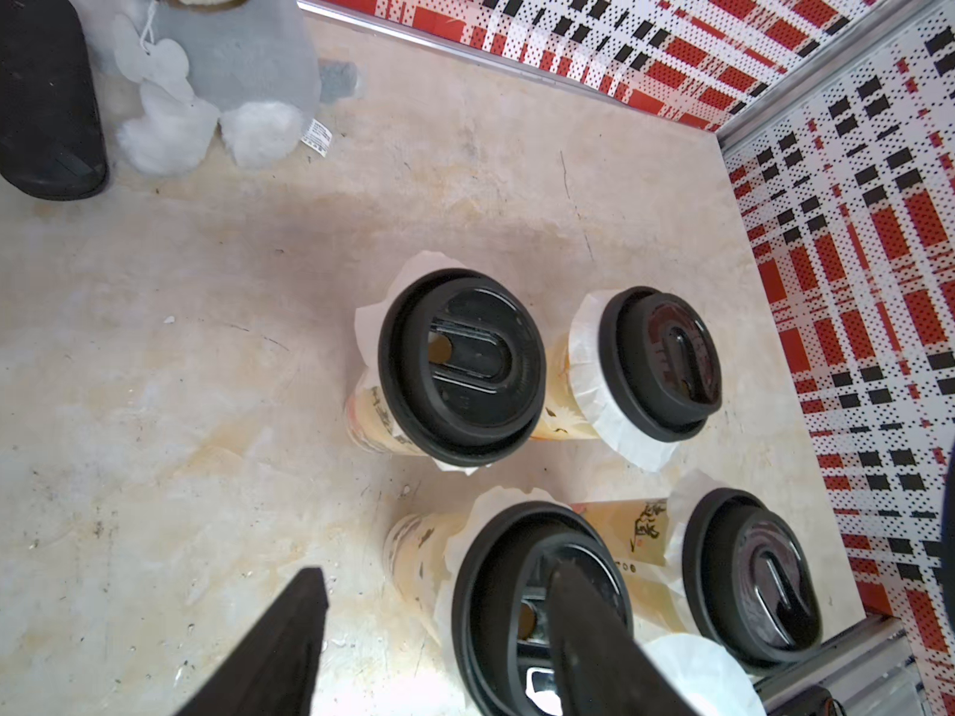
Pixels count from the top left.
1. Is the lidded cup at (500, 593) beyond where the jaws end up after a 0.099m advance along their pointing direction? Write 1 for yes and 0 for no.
0
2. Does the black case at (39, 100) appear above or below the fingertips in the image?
above
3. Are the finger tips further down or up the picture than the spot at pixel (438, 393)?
down
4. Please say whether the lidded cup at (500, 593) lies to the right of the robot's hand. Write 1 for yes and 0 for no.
1
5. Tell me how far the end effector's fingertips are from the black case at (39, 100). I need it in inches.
15.3in
